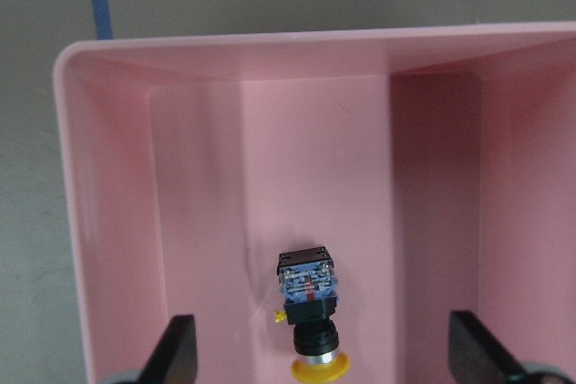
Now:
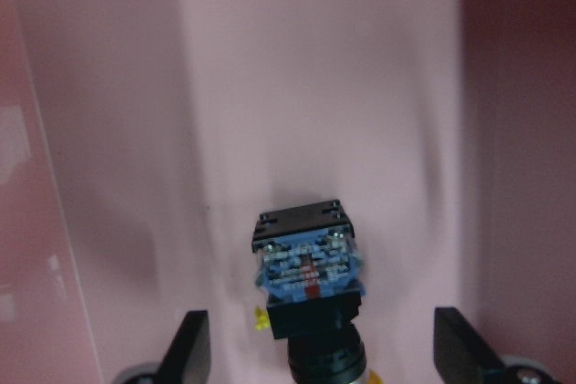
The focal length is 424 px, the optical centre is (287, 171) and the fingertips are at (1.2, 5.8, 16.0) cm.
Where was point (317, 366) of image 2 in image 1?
[312, 341]
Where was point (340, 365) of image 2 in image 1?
[324, 340]
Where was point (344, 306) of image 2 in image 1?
[327, 305]
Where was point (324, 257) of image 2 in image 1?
[317, 277]
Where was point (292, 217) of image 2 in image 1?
[299, 255]
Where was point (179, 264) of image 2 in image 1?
[228, 283]
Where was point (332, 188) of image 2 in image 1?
[321, 240]
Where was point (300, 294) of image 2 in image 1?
[303, 298]
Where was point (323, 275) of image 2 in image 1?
[316, 287]
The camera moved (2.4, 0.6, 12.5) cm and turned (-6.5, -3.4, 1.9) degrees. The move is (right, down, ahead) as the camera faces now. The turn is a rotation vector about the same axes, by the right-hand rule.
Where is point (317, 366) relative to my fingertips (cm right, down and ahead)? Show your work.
Same point in image 1: (312, 341)
Lens distortion: small
Corrected for the turn = (312, 341) rotated by (6.5, 3.4, -1.9) degrees = (341, 287)
Shift in y = 287 − 366 = -79 px
Pixels from centre = 287 − 171 = 116 px
Depth = (focal length × move down − pixels from centre × move ahead) / shift = (424 × 0.6 − 116 × 12.5) / (-79) = (254.4 − 1450) / (-79) = -1195.6 / (-79) = 15.1 cm
Right of the camera = (x − centre x) × depth / focal length = (317 − 287) × 15.1 / 424 = 1.1 cm
Down from the camera = (y − centre y) × depth / focal length = (366 − 171) × 15.1 / 424 = 6.9 cm
Offset = (right, down, depth) − fingertips = (1.1, 6.9, 15.1) − (1.2, 5.8, 16.0) = (-0.1, 1.1, -0.9) cm
Between the fingers? maybe
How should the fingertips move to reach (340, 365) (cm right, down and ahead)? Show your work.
Same point in image 1: (324, 340)
Lens distortion: small
Corrected for the turn = (324, 340) rotated by (6.5, 3.4, -1.9) degrees = (352, 286)
Shift in y = 286 − 365 = -79 px
Pixels from centre = 286 − 171 = 115 px
Depth = (focal length × move down − pixels from centre × move ahead) / shift = (424 × 0.6 − 115 × 12.5) / (-79) = (254.4 − 1437.5) / (-79) = -1183.1 / (-79) = 15.0 cm
Right of the camera = (x − centre x) × depth / focal length = (340 − 287) × 15.0 / 424 = 1.9 cm
Down from the camera = (y − centre y) × depth / focal length = (365 − 171) × 15.0 / 424 = 6.9 cm
Offset = (right, down, depth) − fingertips = (1.9, 6.9, 15.0) − (1.2, 5.8, 16.0) = (0.7, 1.1, -1.0) cm
Between the fingers? maybe
